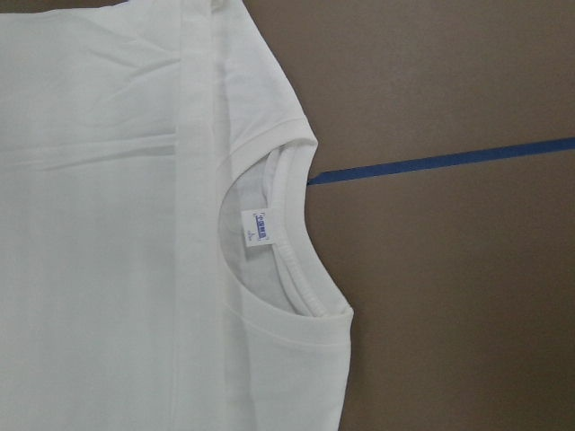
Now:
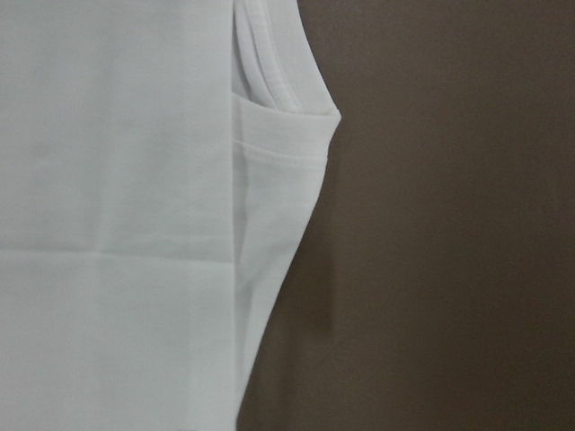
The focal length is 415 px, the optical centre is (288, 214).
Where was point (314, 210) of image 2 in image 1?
[348, 378]
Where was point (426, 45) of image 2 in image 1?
[405, 247]
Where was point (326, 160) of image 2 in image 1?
[349, 342]
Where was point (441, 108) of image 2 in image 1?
[427, 288]
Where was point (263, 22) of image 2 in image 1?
[294, 262]
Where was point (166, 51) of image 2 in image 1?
[241, 294]
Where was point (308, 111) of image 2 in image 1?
[331, 313]
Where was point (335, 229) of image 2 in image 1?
[366, 390]
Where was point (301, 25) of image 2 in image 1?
[317, 258]
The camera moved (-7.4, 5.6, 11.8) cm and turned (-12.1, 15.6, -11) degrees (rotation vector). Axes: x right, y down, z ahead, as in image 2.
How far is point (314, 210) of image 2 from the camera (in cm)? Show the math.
Match in image 1: (348, 378)
Lens distortion: small
Without the rotation = (348, 378) rotated by (12.1, -15.6, 11) degrees = (212, 281)
Disparity in x = 212 - 314 = -102 px
Pixels from centre = 212 - 288 = -76 px
Depth = (focal length × move right - pixels from centre × move ahead) / disparity = (415 × (-7.4) - (-76) × 11.8) / (-102) = (-3071 - (-896.8)) / (-102) = -2174.2 / (-102) = 21.3 cm
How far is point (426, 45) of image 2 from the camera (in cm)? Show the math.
Match in image 1: (405, 247)
Lens distortion: small
Without the rotation = (405, 247) rotated by (12.1, -15.6, 11) degrees = (290, 170)
Disparity in x = 290 - 426 = -136 px
Pixels from centre = 290 - 288 = 2 px
Depth = (focal length × move right - pixels from centre × move ahead) / disparity = (415 × (-7.4) - 2 × 11.8) / (-136) = (-3071 - 23.6) / (-136) = -3094.6 / (-136) = 22.8 cm
